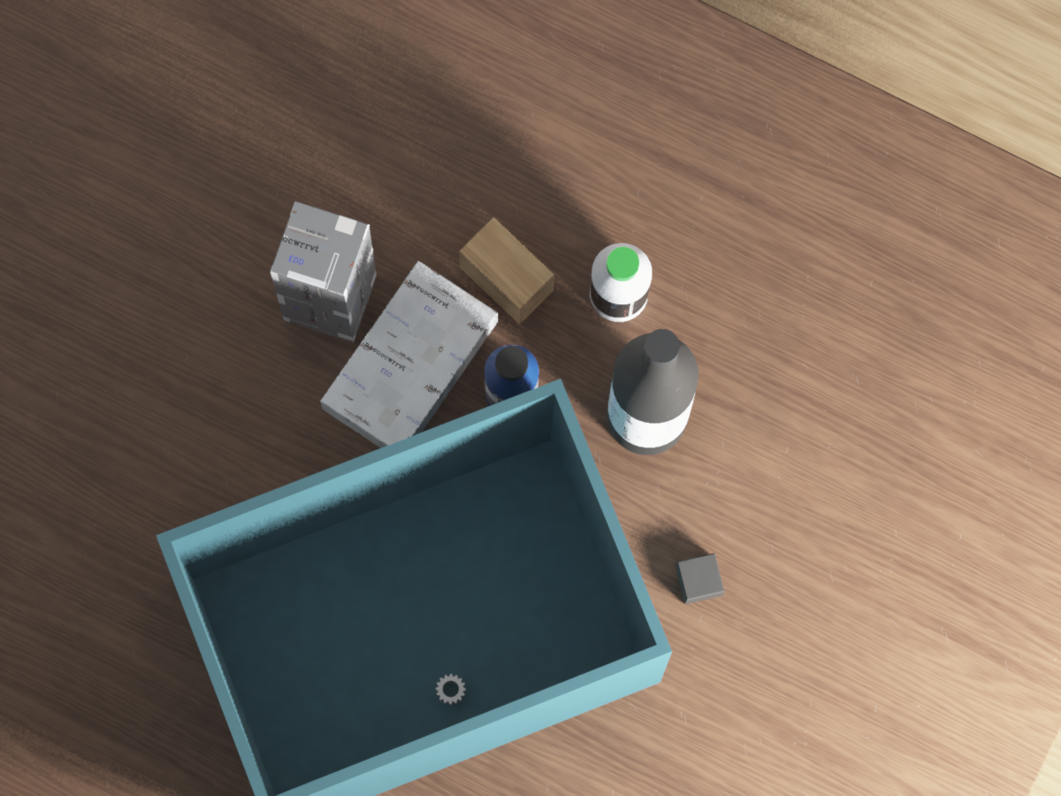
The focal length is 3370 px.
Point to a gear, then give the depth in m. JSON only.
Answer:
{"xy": [450, 699], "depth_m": 3.110}

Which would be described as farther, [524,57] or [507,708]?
[524,57]

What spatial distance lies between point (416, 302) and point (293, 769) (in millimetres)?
450

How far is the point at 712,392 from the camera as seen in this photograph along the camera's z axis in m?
3.192

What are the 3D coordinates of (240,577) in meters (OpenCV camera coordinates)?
(-0.271, 0.168, 3.148)

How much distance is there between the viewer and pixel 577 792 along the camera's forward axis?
10.214ft

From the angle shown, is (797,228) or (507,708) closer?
(507,708)

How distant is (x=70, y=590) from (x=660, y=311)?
2.018 feet

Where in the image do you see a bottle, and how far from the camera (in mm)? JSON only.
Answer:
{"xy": [652, 393], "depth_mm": 2969}

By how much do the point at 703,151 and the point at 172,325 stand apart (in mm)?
535

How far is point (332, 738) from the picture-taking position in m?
3.118

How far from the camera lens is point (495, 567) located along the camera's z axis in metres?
3.152

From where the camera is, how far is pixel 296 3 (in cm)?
326.7

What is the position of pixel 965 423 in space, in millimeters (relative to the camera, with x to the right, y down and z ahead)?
(412, 24, 3188)

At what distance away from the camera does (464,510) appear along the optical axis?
3163 millimetres

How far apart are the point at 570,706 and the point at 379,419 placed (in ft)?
1.090

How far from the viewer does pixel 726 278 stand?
321.5cm

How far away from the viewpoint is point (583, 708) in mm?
3092
